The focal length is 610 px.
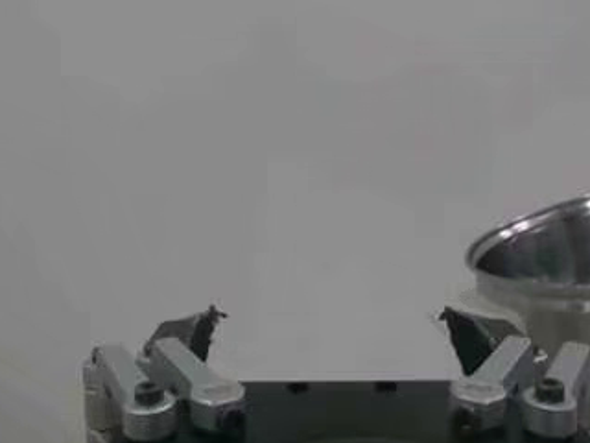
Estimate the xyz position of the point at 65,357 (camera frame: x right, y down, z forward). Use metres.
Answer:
(-0.278, 0.163, 0.746)

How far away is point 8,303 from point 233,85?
1.238 feet

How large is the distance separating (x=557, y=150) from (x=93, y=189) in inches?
21.50

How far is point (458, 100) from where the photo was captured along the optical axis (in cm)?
68.5

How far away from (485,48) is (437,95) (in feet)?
0.245

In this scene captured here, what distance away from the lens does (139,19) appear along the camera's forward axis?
0.669 metres

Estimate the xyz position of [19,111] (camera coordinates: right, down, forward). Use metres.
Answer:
(-0.318, -0.127, 0.693)

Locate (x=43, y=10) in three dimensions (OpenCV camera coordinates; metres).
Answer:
(-0.284, -0.238, 0.670)

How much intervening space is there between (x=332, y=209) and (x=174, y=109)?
216mm

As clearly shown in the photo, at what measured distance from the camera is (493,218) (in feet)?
2.356

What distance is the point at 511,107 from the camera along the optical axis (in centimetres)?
69.1

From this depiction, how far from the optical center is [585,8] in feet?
2.195

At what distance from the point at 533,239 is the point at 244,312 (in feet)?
1.153

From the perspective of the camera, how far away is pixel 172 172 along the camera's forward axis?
2.305 feet

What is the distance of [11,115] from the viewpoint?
0.694 m

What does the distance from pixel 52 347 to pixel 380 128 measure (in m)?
0.473

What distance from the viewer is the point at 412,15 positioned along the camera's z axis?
66.5 centimetres

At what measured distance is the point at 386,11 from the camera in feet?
2.179
